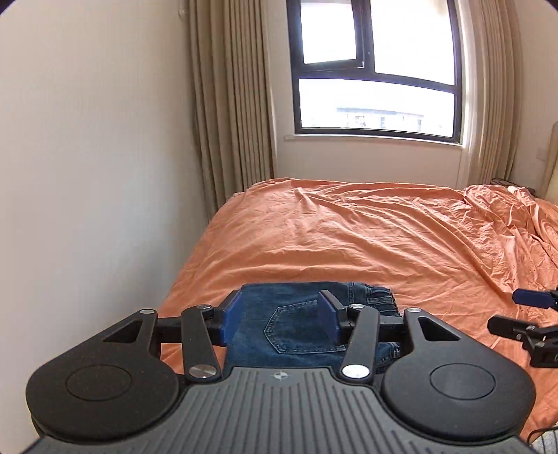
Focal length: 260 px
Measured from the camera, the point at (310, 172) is 1855 mm away.
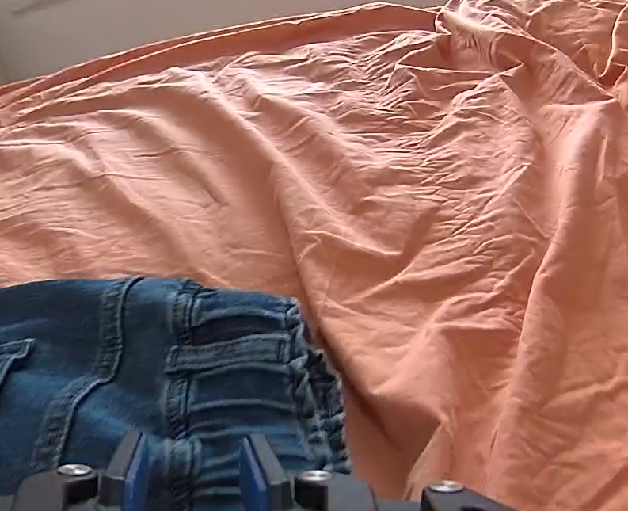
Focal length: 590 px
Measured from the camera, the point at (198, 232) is 417 mm away.
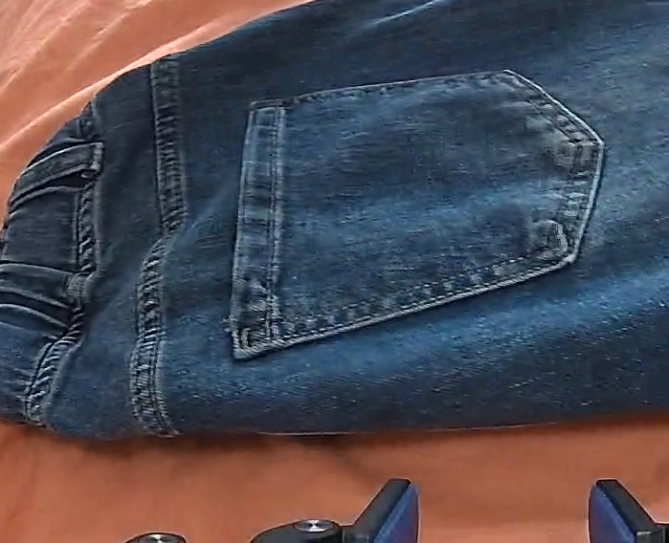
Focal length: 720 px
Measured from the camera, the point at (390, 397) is 206 mm away.
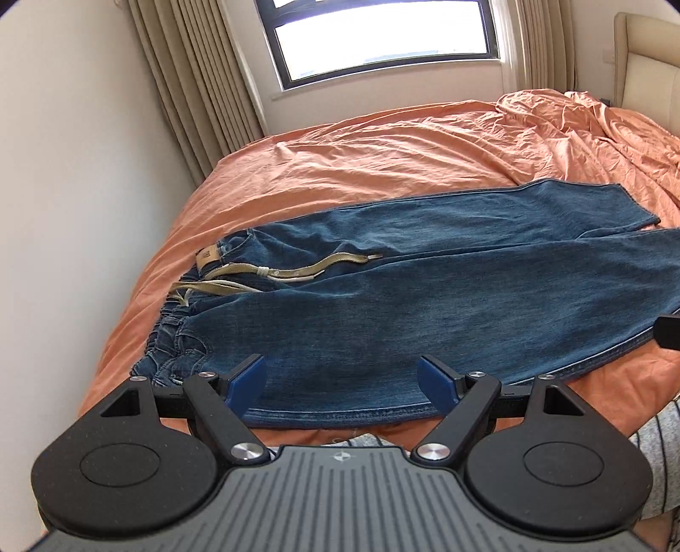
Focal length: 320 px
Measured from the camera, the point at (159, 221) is 1379 mm away.
